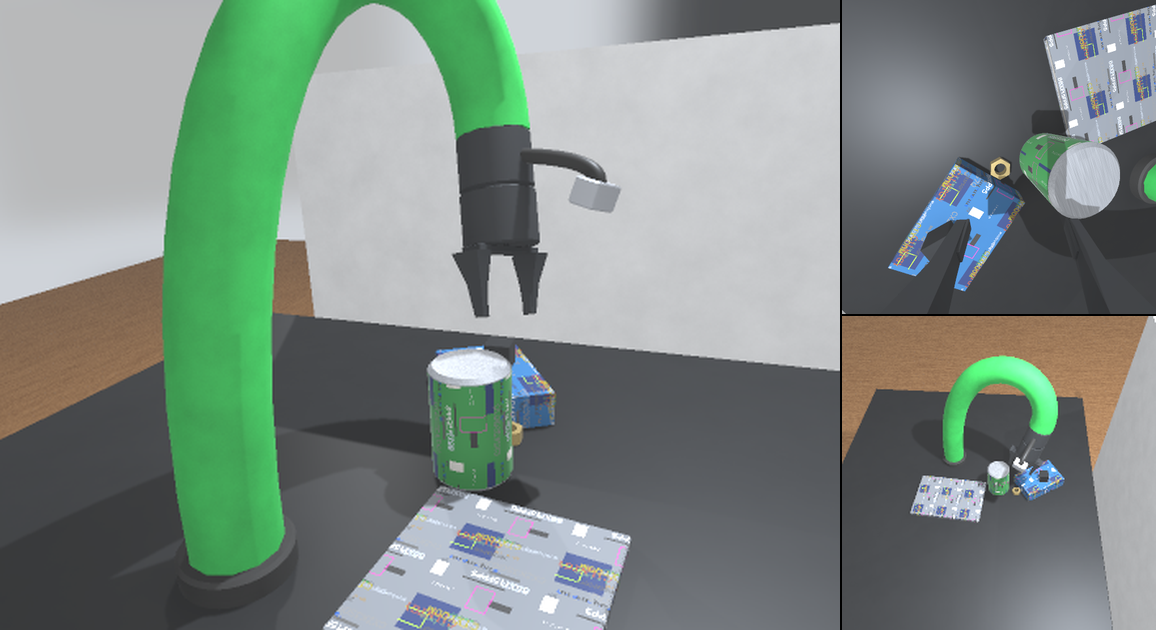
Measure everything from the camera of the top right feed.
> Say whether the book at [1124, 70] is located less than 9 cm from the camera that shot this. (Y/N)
N
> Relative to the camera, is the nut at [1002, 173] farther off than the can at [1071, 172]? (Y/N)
Y
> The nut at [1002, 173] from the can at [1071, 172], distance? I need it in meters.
0.115 m
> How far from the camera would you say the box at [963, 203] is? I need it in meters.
0.208 m
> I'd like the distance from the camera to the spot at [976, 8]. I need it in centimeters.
20.1 cm
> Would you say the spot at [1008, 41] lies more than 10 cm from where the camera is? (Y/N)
Y
